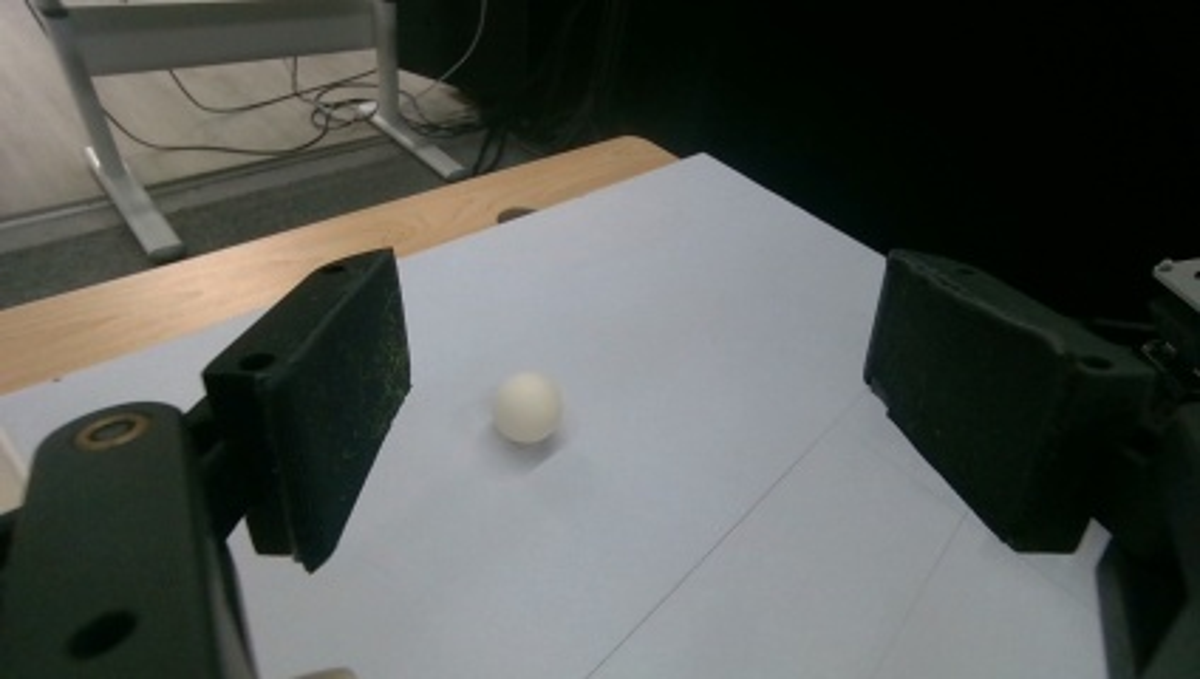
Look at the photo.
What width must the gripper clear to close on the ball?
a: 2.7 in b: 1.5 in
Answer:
b
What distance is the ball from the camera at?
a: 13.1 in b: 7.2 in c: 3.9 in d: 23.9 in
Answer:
a
